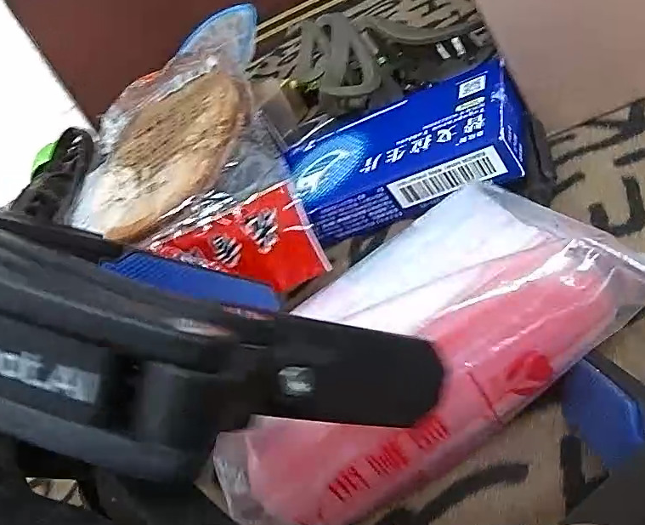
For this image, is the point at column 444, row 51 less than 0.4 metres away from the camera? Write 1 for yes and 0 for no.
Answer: 1
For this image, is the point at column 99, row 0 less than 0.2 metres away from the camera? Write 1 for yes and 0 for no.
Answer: 0
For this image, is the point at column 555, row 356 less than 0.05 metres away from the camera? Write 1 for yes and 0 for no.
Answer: 0
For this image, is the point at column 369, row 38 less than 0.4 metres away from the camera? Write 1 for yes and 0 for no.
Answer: 1
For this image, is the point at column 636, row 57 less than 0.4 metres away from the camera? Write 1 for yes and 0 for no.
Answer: 1
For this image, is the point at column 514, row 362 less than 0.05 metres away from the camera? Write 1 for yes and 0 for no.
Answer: 0
